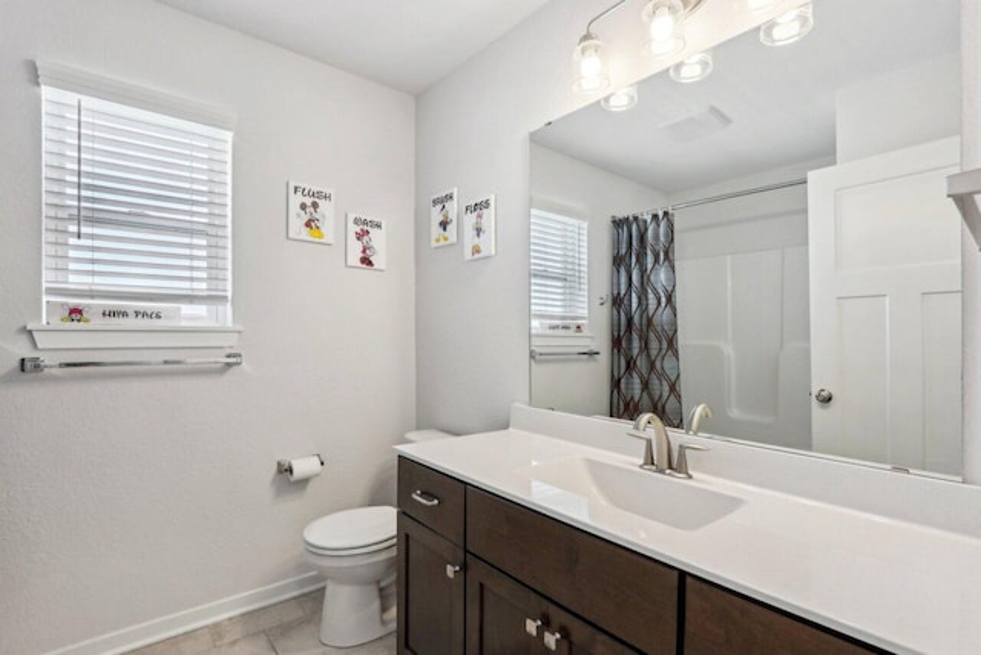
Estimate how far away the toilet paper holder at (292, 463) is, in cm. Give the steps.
Endpoints: (276, 471), (324, 463)
Real span ≈ 22.3 cm
Apparent span = √((324 - 276)² + (471 - 463)²) = 49 px
Focal length ≈ 470 px
Distance from the camera = focal length · real span / apparent span = 470 · 22.3 / 49 = 213.9 cm
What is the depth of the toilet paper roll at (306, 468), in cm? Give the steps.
Endpoints: (288, 471), (323, 465)
Real span ≈ 16.2 cm
Apparent span = √((323 - 288)² + (471 - 465)²) = 36 px
Distance from the camera = focal length · real span / apparent span = 470 · 16.2 / 36 = 211.5 cm
